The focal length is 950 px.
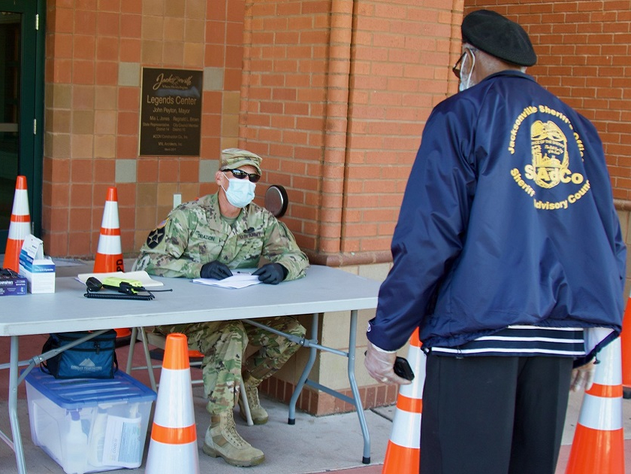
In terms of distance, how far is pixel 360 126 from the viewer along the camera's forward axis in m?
5.52

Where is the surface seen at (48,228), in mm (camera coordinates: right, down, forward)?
(-2494, -81, 8793)

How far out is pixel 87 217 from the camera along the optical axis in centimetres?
889

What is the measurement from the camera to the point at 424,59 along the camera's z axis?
577 cm

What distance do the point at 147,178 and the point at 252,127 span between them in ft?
11.1

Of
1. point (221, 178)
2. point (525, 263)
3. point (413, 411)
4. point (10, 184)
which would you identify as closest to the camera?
point (525, 263)

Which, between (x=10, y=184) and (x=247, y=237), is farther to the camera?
(x=10, y=184)

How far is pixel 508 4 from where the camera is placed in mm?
8903

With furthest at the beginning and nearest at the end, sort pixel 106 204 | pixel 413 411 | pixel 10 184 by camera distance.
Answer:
pixel 10 184 → pixel 106 204 → pixel 413 411

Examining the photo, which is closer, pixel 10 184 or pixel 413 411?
pixel 413 411

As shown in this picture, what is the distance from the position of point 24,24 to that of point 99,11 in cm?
71

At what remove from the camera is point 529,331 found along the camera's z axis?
286 cm

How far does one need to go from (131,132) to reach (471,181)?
658cm

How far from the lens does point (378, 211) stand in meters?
5.72

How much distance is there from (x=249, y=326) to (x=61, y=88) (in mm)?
4360

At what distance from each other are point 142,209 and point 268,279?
462 cm

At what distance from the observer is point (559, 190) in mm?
2882

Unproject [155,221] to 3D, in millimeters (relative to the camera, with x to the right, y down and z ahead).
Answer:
(-1571, -152, 9313)

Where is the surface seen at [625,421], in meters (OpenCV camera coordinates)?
(1.93, 1.15, 6.02)

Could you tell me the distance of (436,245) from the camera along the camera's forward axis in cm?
282

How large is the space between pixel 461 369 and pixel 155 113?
6.76 meters

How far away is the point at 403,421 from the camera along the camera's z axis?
4210 millimetres
